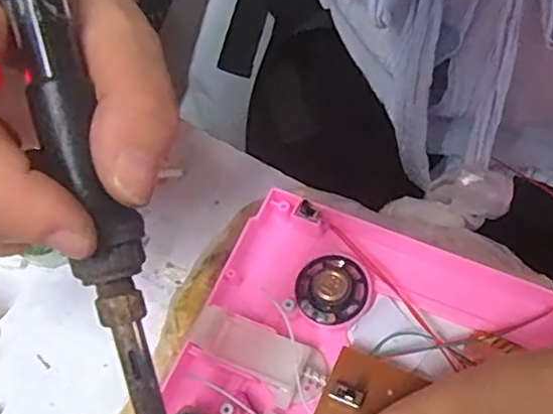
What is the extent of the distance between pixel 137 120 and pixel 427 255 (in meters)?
0.128

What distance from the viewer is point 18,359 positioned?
0.277 m

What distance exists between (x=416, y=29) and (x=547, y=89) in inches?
2.46

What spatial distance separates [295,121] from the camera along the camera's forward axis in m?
0.413

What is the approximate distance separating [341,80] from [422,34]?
0.130 metres

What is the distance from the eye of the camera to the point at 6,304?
29.2cm

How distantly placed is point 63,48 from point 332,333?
13.2cm

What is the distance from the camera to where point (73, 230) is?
0.156 metres

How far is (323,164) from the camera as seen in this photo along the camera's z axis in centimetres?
39.2

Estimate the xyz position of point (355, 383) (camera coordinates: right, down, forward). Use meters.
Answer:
(0.029, 0.065, 0.212)

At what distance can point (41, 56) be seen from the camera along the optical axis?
0.175 m

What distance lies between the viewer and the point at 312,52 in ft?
1.328

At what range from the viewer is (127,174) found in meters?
0.166

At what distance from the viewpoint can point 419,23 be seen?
0.258 metres

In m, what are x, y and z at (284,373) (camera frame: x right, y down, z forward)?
(0.004, 0.062, 0.218)

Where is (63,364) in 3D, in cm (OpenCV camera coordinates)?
(-9.1, 7.1, 27.2)
